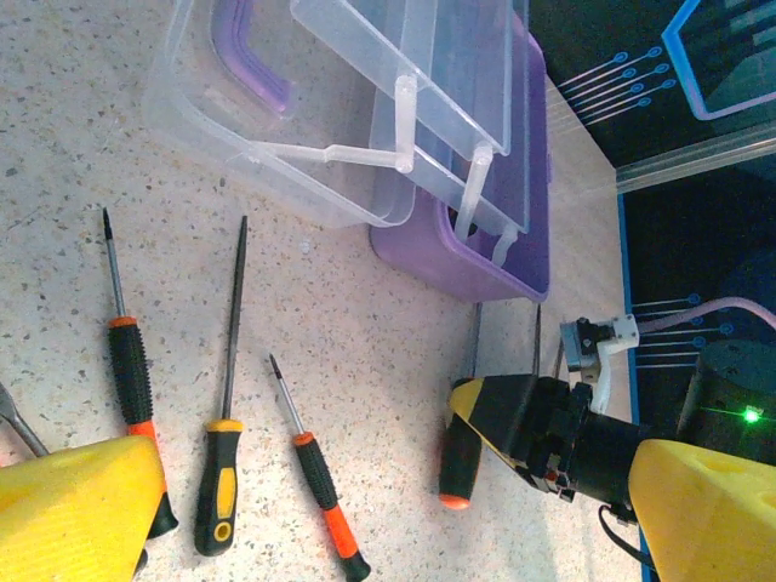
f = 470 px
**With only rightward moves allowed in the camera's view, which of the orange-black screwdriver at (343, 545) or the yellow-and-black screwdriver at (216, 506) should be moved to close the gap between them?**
The yellow-and-black screwdriver

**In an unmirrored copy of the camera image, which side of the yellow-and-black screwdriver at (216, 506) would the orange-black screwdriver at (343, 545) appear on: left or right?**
Right

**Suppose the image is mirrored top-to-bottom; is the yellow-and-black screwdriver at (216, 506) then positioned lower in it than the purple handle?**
No

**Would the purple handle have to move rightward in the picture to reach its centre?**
Yes

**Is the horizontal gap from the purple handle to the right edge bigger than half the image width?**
Yes

